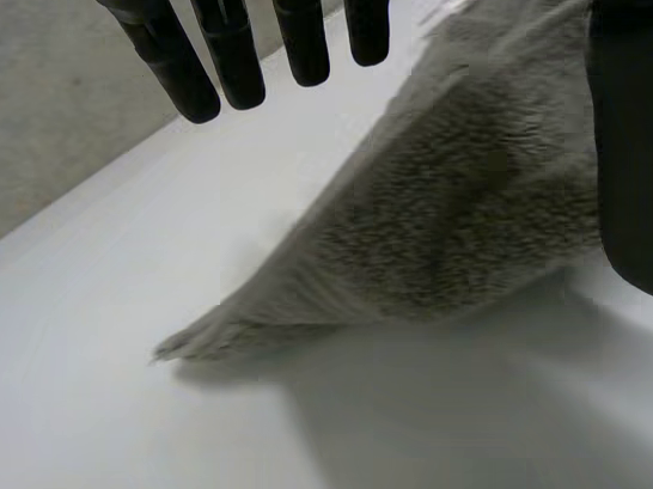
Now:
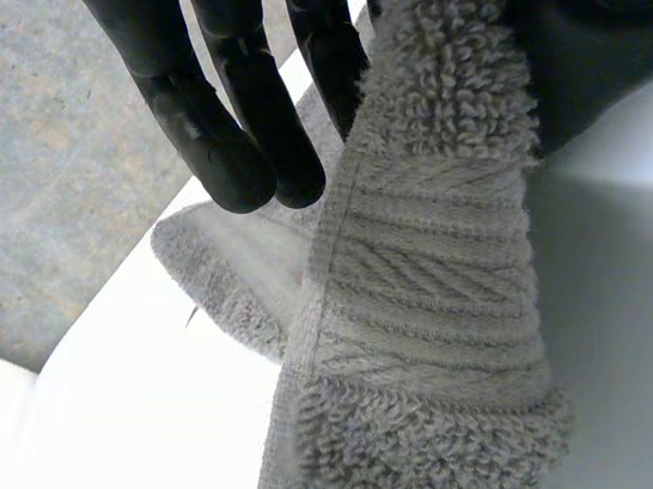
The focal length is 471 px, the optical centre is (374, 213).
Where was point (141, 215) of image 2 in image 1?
[38, 194]
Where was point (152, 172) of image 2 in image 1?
[59, 156]
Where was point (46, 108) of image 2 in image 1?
out of view
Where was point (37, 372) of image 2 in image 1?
out of view
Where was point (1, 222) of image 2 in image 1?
out of view
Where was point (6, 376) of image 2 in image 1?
out of view
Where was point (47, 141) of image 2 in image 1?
out of view
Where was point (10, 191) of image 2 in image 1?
out of view
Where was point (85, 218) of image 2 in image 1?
out of view
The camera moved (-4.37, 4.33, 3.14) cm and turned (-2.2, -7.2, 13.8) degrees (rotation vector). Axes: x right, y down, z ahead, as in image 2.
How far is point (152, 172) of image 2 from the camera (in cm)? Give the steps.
Same point in image 1: (59, 156)
Lens distortion: small
Corrected for the turn = (59, 156) rotated by (2.2, 7.2, -13.8) degrees = (131, 207)
Parallax in y = 207 - 172 = 35 px
Pixels from centre = 207 - 213 = -6 px
Depth = (focal length * move down - pixels from centre * move ahead) / parallax = (471 * 4.33 - (-6) * 3.14) / 35 = (2039.43 - (-18.84)) / 35 = 2058.27 / 35 = 58.8 cm
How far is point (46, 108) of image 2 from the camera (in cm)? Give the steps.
Same point in image 1: out of view, so can't triangulate
Depth by eye ≈ 53.7 cm
